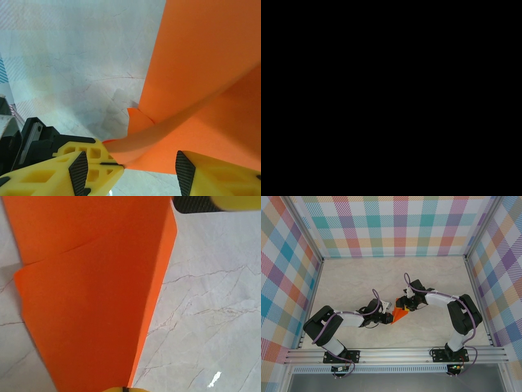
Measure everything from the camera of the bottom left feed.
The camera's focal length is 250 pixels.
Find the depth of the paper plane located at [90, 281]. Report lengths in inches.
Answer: 4.0 inches
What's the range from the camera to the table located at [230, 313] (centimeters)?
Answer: 18.2 centimeters
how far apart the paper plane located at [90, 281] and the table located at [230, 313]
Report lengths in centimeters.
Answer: 12.1 centimeters
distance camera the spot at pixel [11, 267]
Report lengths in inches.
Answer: 3.6 inches
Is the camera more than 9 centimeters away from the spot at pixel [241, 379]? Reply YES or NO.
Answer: YES
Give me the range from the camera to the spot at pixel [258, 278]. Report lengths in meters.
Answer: 0.219 meters
